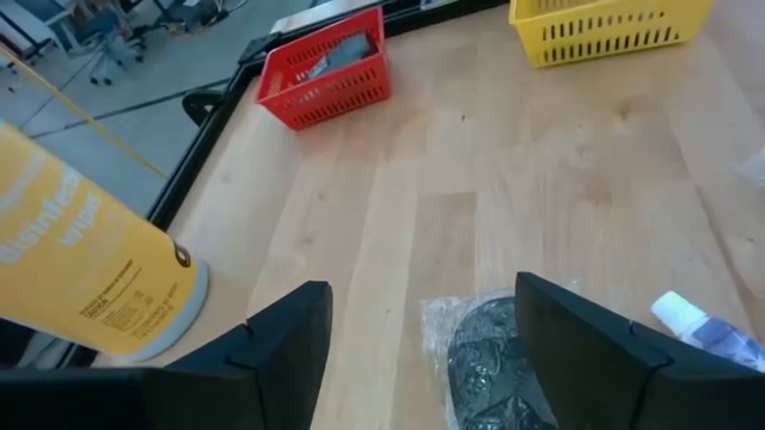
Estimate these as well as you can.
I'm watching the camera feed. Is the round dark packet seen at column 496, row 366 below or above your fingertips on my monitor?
below
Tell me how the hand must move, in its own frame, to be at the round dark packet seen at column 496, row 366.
5.4 centimetres to the right, 10.0 centimetres down, 8.4 centimetres forward
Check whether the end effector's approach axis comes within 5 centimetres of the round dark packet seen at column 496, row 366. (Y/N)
N
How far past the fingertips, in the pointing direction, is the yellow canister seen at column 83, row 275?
13.4 centimetres
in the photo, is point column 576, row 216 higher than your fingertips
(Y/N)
Y
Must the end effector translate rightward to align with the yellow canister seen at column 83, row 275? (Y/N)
N
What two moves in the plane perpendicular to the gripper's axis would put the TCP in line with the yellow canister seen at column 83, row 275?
21.6 centimetres to the left, 6.9 centimetres down
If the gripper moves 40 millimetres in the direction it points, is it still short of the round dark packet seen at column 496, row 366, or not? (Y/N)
Y
